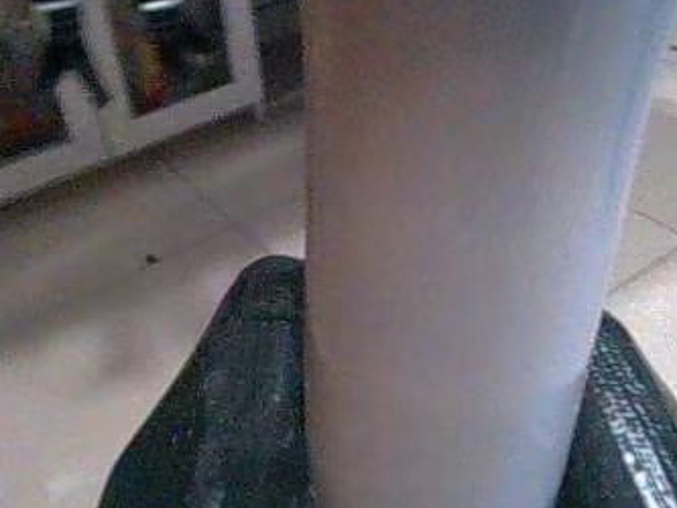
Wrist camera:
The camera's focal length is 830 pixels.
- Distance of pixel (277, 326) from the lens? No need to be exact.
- Estimated at 7 centimetres.
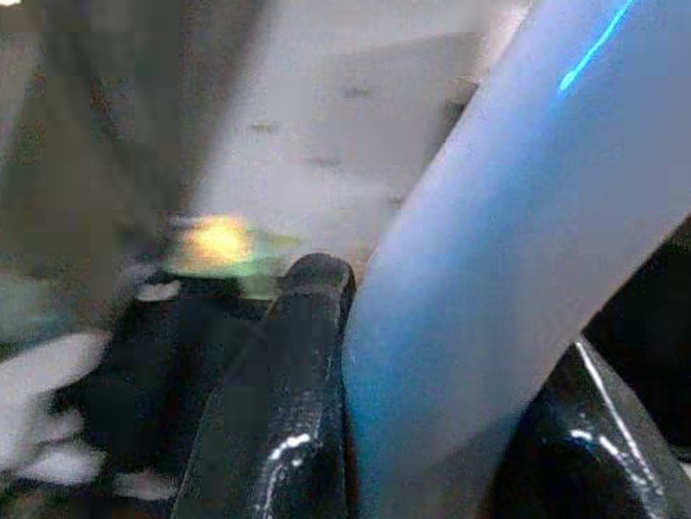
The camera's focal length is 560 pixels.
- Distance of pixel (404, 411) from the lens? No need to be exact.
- Estimated at 6 centimetres.
